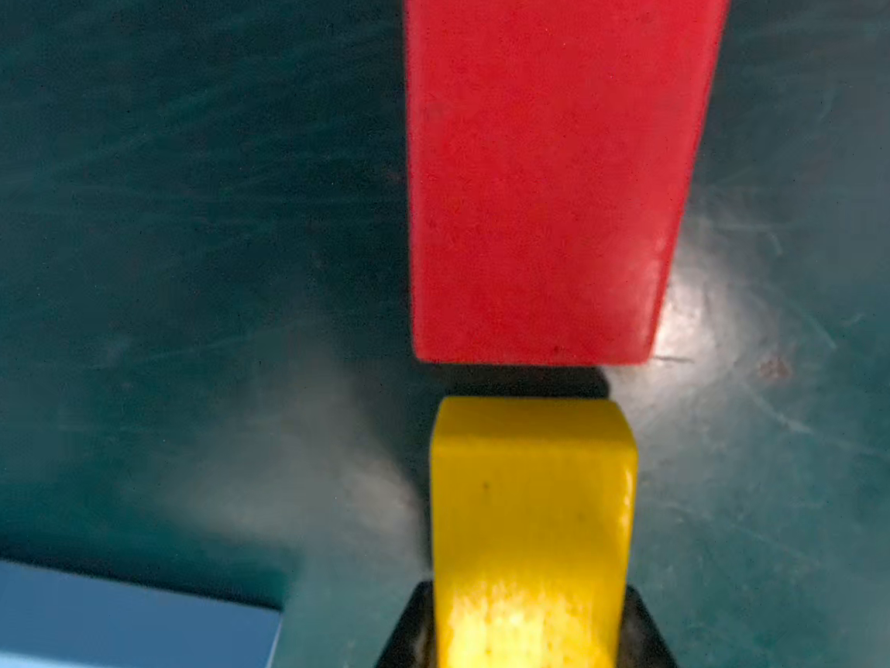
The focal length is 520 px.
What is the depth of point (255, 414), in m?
0.084
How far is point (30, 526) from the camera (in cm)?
9.2
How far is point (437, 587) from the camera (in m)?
0.076
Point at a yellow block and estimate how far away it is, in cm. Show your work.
Pixel: (532, 463)
Edges: (436, 581), (625, 585)
Span in pixels = √((625 - 436)² + (585 - 581)²) = 189 px
Physical span ≈ 2.8 cm
Depth = focal length × physical span / span in pixels = 520 × 2.8 / 189 = 7.7 cm
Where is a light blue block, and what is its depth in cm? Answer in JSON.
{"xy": [11, 656], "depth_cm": 8.7}
